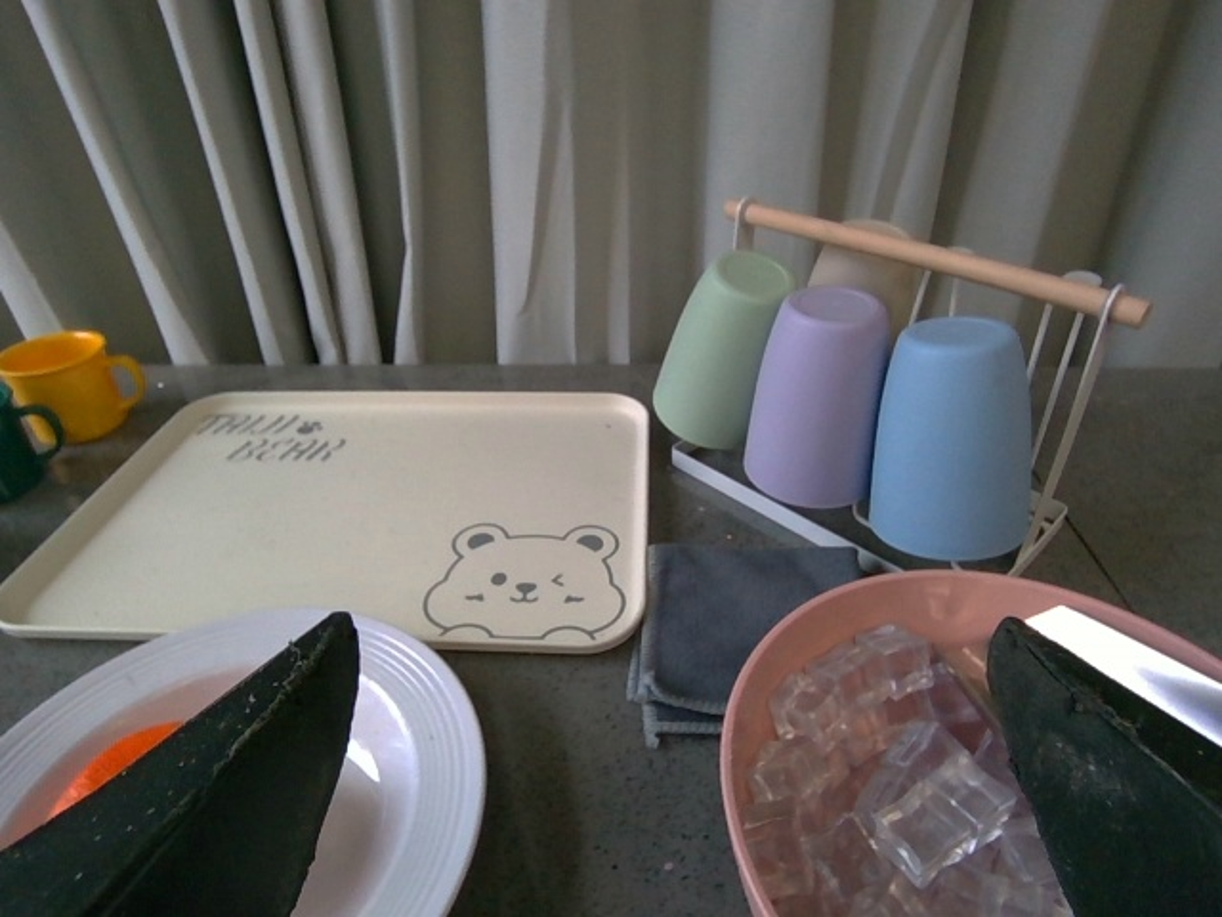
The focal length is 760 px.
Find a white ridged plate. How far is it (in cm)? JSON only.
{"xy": [401, 830], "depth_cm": 30.5}
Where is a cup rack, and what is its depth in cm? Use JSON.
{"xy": [1114, 306], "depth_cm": 34.9}
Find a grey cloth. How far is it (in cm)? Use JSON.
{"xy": [718, 597], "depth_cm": 42.2}
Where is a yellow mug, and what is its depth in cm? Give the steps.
Pixel: (62, 371)
Edges: (46, 406), (102, 336)
Size in pixels = √((102 - 46)² + (406 - 336)²) = 90 px
True size ≈ 6.9 cm
Depth = focal length · true size / size in pixels = 760 · 6.9 / 90 = 58.3 cm
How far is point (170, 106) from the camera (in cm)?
60.2
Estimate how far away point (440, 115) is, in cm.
58.7
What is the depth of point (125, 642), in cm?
41.9
